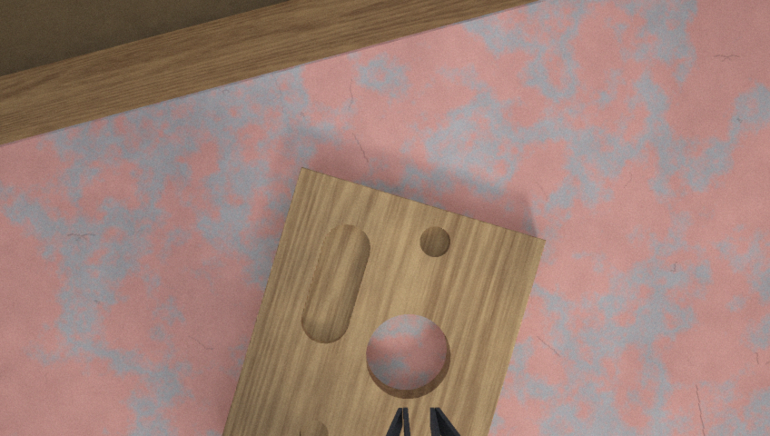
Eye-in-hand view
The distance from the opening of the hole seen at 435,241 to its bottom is 6 mm.
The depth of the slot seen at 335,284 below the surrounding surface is 5 mm.
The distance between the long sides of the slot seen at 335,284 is 27 mm.
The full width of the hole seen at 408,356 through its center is 48 mm.
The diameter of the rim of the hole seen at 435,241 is 17 mm.
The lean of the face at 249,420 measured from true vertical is 90°.
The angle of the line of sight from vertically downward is 2°.
